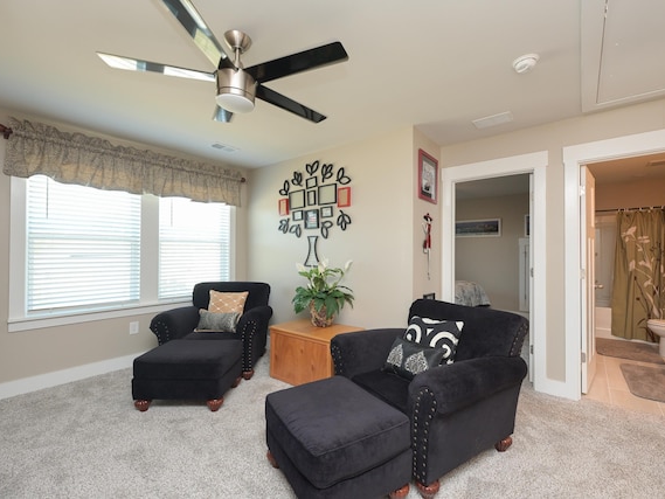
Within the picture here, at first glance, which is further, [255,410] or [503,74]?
[255,410]

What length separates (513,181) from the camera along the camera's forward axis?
475 cm

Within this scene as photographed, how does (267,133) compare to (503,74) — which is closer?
(503,74)

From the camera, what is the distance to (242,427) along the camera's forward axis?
2.21 metres

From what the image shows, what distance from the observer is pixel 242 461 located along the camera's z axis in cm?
185

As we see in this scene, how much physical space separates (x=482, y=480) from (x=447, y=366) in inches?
25.3

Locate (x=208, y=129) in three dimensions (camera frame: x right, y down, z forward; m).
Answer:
(-1.16, -1.13, 3.04)

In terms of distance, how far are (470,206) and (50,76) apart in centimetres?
613

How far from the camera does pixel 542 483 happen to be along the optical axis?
1.62 m

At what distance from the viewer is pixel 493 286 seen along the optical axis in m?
5.84

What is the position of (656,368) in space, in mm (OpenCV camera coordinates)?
(3387, 1246, 3184)

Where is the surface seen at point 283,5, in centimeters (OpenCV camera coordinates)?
(-23, -116, 152)

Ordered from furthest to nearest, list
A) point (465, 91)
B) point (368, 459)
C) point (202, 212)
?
1. point (202, 212)
2. point (465, 91)
3. point (368, 459)

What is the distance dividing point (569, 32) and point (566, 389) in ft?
8.56

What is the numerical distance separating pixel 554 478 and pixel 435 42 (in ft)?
8.02

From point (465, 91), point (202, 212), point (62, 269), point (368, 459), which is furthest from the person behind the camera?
point (202, 212)

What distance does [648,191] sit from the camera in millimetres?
4203

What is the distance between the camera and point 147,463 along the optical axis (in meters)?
1.85

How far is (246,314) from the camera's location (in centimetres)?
308

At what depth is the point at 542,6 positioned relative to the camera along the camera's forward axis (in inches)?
57.2

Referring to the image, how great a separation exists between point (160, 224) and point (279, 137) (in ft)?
5.66

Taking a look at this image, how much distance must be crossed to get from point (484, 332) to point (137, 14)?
2601 mm

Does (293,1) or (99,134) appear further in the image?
(99,134)
